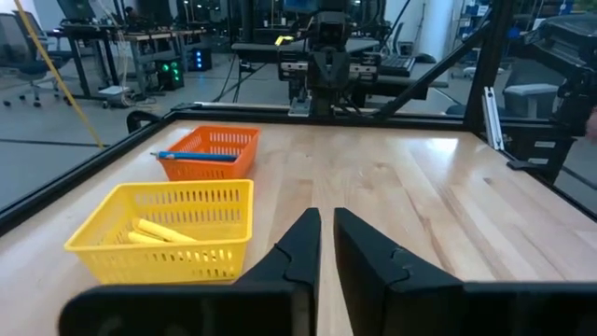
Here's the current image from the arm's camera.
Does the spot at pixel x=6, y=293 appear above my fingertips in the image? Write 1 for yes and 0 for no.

0

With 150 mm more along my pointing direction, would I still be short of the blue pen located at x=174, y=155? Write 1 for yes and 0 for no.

1

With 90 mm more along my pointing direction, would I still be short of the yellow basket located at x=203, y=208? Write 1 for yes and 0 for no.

1

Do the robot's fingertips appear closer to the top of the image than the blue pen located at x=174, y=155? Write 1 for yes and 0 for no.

0

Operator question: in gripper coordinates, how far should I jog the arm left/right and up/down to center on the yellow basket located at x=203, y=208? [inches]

left: 5 in; down: 4 in

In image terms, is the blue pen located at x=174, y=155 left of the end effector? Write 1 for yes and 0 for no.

1

